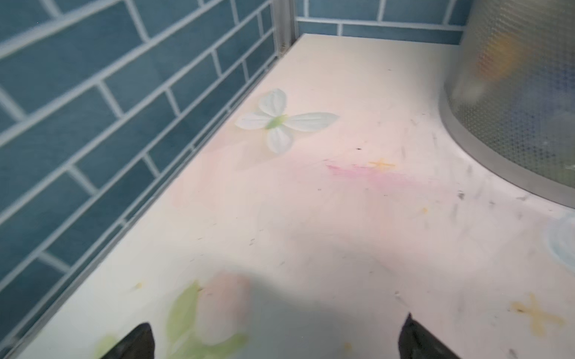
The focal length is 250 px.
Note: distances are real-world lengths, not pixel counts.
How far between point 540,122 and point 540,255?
0.277 feet

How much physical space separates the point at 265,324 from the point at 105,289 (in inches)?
5.06

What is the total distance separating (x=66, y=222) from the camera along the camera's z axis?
0.722ft

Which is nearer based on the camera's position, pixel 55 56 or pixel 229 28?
pixel 55 56

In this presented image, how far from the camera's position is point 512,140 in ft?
0.657

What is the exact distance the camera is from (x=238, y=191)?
0.235 m

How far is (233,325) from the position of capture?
0.533ft

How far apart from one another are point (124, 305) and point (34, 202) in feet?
0.371

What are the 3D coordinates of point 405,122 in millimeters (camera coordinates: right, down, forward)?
(124, -55, 274)

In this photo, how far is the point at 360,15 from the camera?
1.404 ft

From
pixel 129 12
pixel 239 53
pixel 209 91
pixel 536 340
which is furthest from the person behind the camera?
pixel 239 53

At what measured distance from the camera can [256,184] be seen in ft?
0.785

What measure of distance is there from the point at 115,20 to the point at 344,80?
0.256 meters

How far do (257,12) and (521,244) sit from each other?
428mm

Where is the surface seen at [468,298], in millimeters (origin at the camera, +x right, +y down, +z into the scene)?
(115, 71, 163)

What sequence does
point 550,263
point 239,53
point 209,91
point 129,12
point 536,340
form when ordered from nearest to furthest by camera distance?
point 536,340, point 550,263, point 129,12, point 209,91, point 239,53

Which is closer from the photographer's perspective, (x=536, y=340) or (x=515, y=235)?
(x=536, y=340)

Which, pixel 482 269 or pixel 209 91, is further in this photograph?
pixel 209 91

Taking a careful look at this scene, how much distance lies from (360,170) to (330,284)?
106 mm

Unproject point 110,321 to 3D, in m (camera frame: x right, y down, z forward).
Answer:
(-0.127, 0.095, 0.170)

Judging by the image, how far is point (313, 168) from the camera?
24.5cm

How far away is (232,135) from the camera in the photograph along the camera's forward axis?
28.8 cm

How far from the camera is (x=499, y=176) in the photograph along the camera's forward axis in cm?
22.0
